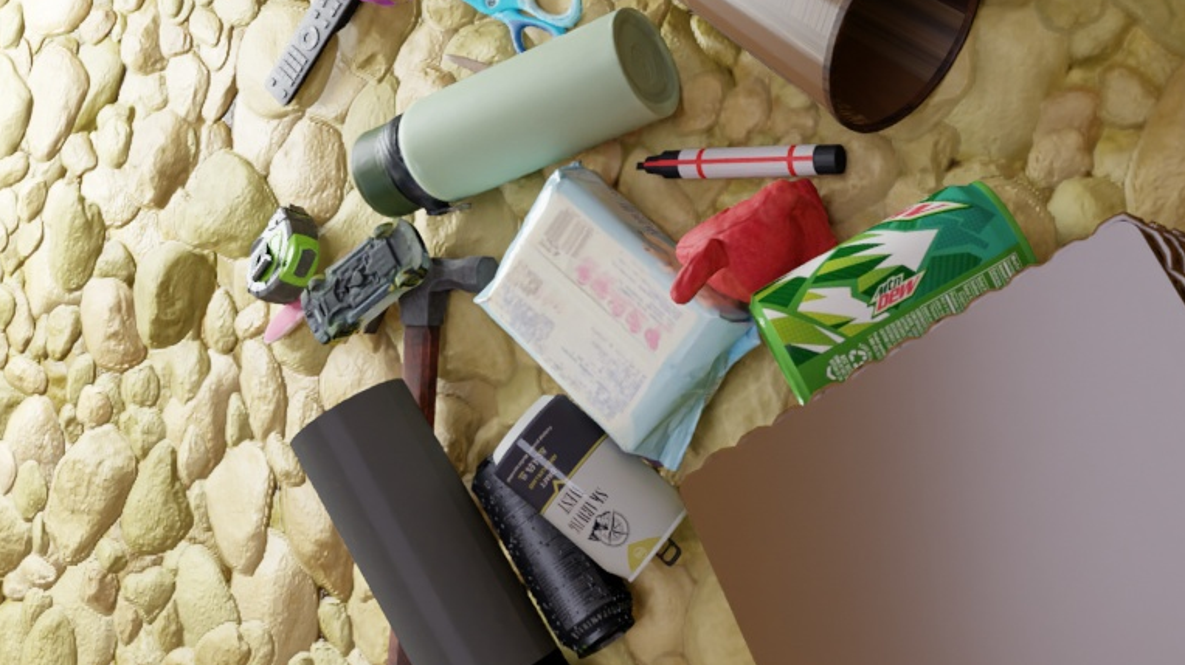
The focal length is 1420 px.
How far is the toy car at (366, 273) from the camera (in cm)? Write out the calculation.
Opposite edges: (309, 329), (422, 239)
True size parallel to the image plane: about 9.9 cm
Size in the image = sqrt((422 - 309)^2 + (329 - 239)^2) = 144 px
Distance from the camera = focal length * true size / size in the image = 1420 * 9.9 / 144 = 97.6 cm
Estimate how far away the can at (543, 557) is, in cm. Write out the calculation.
Opposite edges: (472, 480), (633, 625)
True size parallel to the image plane: about 13.8 cm
Size in the image = sqrt((633 - 472)^2 + (625 - 480)^2) = 217 px
Distance from the camera = focal length * true size / size in the image = 1420 * 13.8 / 217 = 90.3 cm
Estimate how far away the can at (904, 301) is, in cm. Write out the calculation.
Opposite edges: (770, 353), (1010, 212)
True size parallel to the image plane: about 15.1 cm
Size in the image = sqrt((1010 - 770)^2 + (353 - 212)^2) = 278 px
Distance from the camera = focal length * true size / size in the image = 1420 * 15.1 / 278 = 77.1 cm
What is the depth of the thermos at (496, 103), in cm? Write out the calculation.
Opposite edges: (354, 186), (670, 51)
True size parallel to the image plane: about 22.9 cm
Size in the image = sqrt((670 - 354)^2 + (186 - 51)^2) = 344 px
Distance from the camera = focal length * true size / size in the image = 1420 * 22.9 / 344 = 94.5 cm
